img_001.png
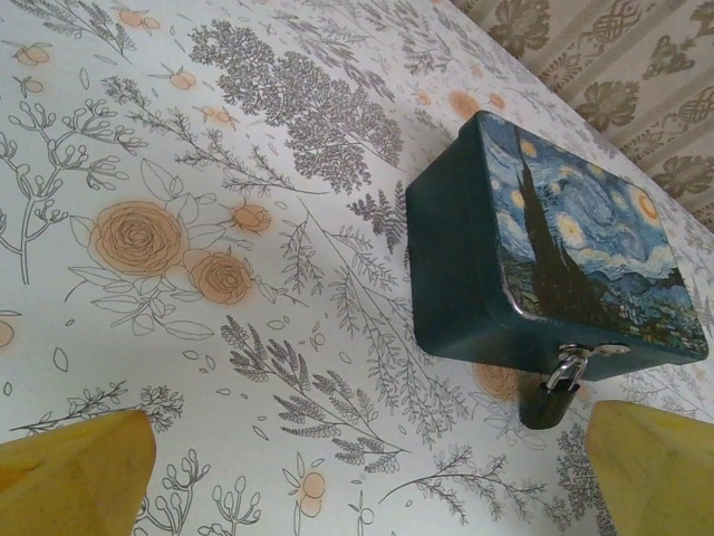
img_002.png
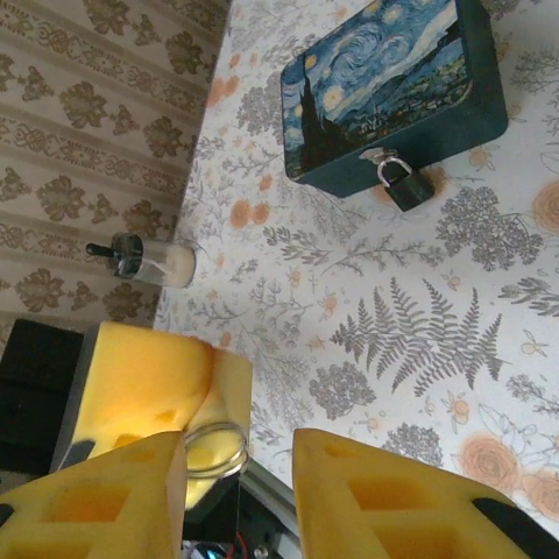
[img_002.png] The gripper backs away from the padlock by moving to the left.
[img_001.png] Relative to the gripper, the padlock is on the right.
